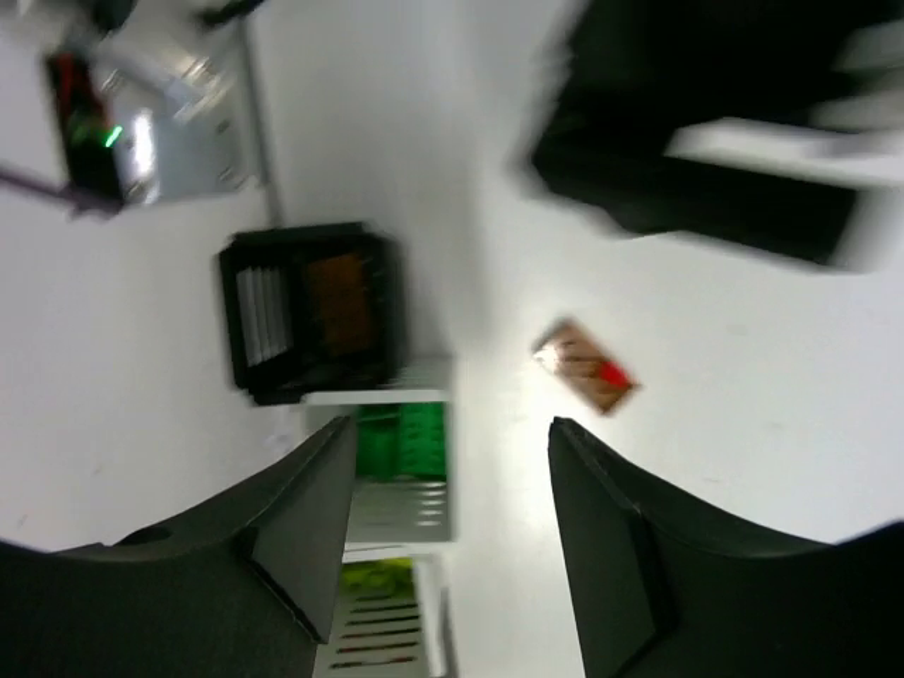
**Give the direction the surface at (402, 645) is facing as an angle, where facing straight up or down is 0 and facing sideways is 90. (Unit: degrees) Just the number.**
89

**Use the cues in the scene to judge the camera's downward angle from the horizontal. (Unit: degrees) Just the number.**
82

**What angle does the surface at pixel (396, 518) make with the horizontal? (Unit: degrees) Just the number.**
87

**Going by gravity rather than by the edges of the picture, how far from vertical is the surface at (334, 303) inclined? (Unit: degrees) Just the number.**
80

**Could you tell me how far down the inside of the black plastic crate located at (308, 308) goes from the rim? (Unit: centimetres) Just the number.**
9.6

